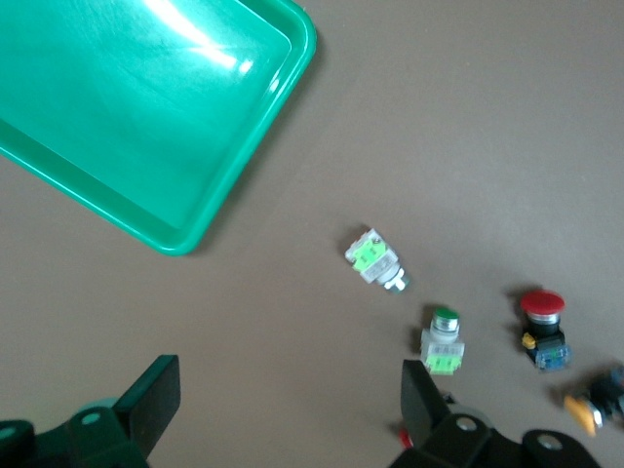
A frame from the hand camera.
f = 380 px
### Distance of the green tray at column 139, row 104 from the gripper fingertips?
The green tray is located 306mm from the end effector's fingertips.

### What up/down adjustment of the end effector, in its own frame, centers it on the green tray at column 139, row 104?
For the arm to point straight at the green tray at column 139, row 104, its up/down shift in the tool frame is 170mm up.

